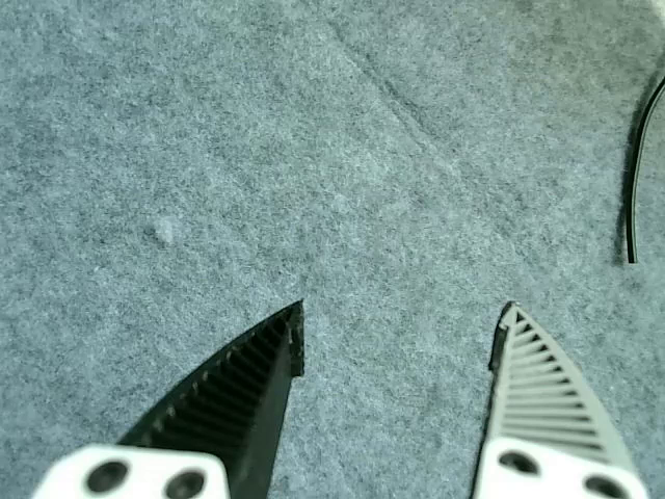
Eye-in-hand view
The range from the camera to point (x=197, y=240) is 21 centimetres.
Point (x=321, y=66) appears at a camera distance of 21 centimetres.
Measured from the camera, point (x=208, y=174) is 21 centimetres away.
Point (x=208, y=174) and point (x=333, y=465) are 14 centimetres apart.
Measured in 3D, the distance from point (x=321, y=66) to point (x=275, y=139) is 4 centimetres.
